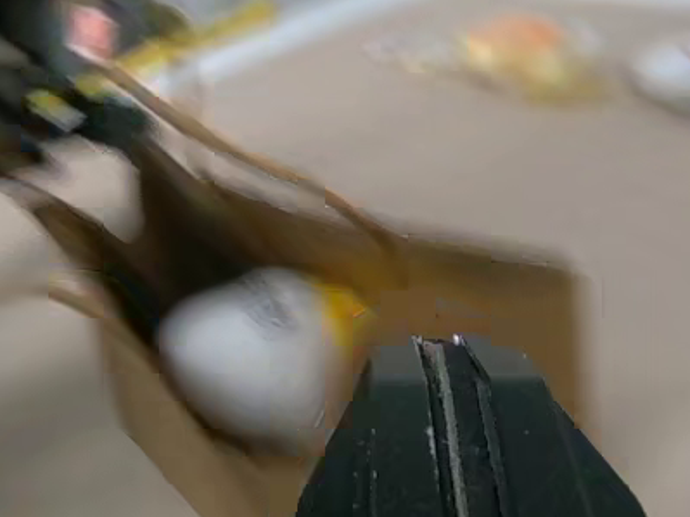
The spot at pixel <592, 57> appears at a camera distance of 22.4 inches.
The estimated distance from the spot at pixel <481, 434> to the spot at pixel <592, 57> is 22.3 inches.
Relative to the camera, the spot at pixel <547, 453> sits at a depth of 2.6 inches.
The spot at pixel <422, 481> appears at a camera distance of 2.5 inches.
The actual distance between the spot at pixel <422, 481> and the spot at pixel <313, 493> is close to 0.4 inches.
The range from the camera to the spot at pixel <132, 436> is 12.6 inches.
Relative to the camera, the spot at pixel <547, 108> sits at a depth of 20.7 inches.
